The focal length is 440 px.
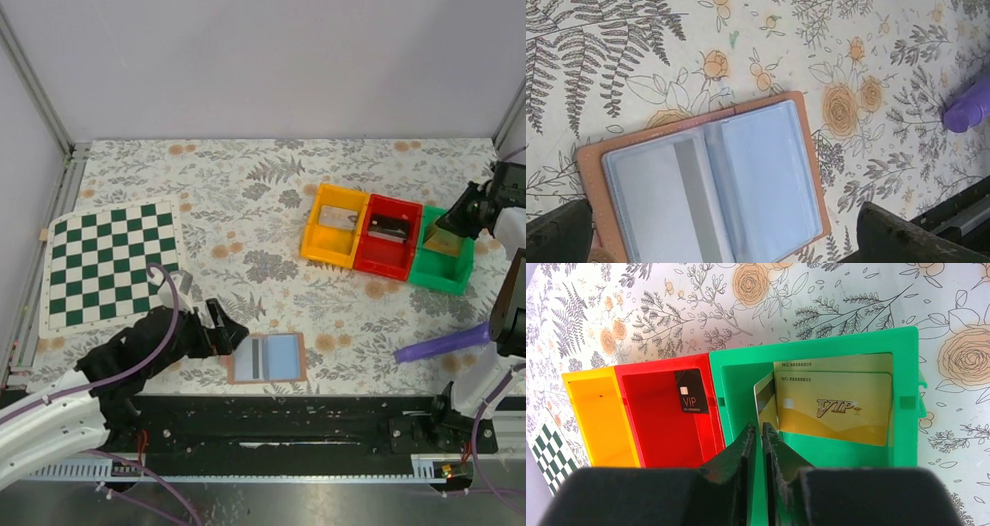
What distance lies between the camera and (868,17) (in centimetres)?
37.7

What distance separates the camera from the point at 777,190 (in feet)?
0.922

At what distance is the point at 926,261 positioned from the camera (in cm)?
9.7

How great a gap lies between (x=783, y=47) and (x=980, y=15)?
30.9cm

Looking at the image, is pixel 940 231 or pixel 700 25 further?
pixel 940 231

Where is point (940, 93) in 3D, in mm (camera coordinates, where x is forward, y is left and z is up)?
(441, -175, 36)

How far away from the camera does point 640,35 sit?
9.51 inches

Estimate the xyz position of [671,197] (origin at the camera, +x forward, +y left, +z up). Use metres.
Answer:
(0.237, 0.047, -0.036)

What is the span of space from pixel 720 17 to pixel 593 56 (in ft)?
0.288

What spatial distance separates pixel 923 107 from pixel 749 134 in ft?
0.716

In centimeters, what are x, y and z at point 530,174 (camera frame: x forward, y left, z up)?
(19.9, 10.6, -2.0)

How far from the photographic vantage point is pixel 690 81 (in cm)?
26.0

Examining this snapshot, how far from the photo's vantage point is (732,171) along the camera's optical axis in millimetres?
261

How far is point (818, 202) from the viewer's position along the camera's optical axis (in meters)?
0.314

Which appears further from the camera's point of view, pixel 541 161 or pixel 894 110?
pixel 894 110

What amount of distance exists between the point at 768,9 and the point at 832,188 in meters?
0.136

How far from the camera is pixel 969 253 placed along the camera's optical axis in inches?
3.99

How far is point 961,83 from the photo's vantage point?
0.469 m

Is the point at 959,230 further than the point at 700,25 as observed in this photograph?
Yes

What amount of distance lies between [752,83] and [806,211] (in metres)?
0.091

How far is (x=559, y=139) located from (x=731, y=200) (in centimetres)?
10.3

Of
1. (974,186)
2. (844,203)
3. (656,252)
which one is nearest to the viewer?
(656,252)

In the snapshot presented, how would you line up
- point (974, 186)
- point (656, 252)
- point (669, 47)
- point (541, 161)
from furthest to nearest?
point (974, 186) → point (669, 47) → point (656, 252) → point (541, 161)
